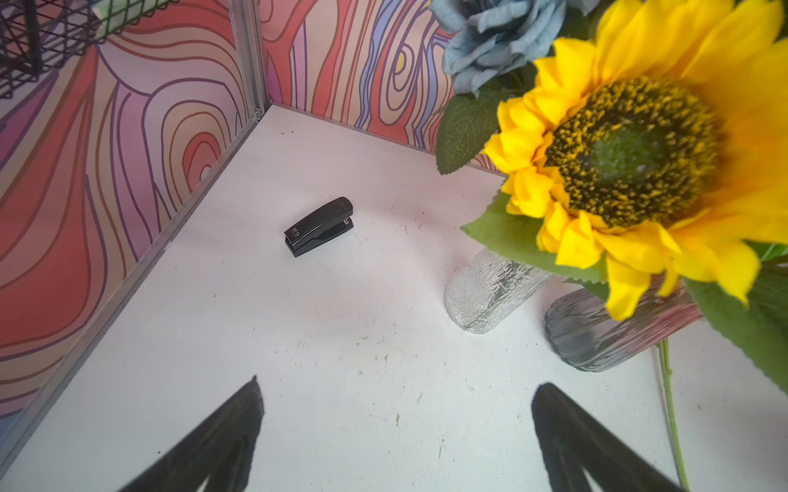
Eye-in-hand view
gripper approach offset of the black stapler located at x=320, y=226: 287 mm
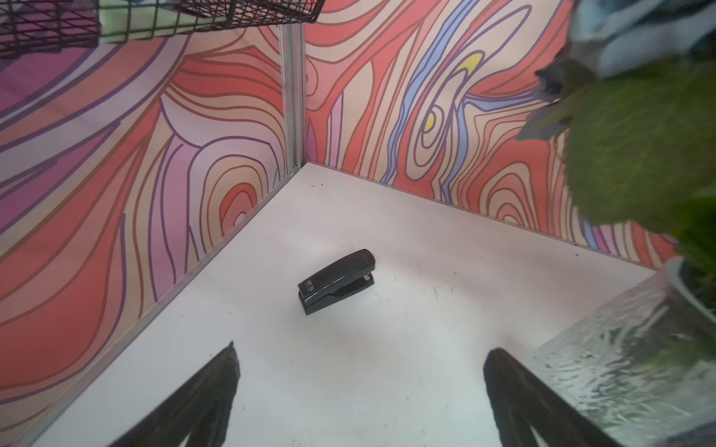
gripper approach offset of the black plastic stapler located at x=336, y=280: 176 mm
